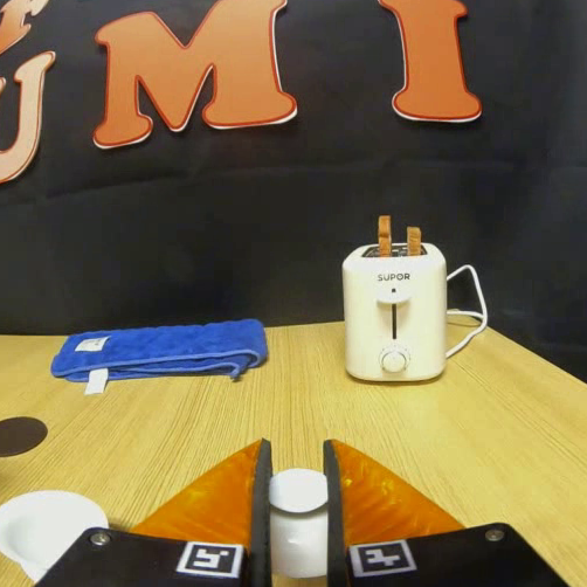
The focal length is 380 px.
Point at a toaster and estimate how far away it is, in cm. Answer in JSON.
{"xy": [393, 312], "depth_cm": 42.6}
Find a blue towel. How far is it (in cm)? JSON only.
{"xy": [159, 350], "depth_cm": 57.8}
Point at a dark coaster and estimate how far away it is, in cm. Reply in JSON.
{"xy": [13, 436], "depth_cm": 33.1}
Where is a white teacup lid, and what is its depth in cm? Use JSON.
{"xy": [301, 489], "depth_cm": 11.8}
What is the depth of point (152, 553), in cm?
6.5
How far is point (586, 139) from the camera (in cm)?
47.7
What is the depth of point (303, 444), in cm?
34.2
